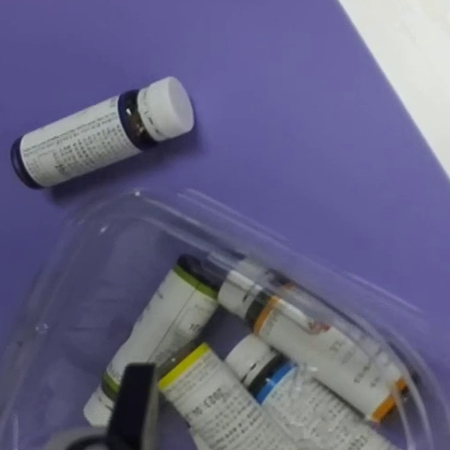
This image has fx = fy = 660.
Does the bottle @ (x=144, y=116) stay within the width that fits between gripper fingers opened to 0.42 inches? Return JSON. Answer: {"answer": false}
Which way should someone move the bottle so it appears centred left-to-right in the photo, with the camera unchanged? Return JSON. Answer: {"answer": "right"}
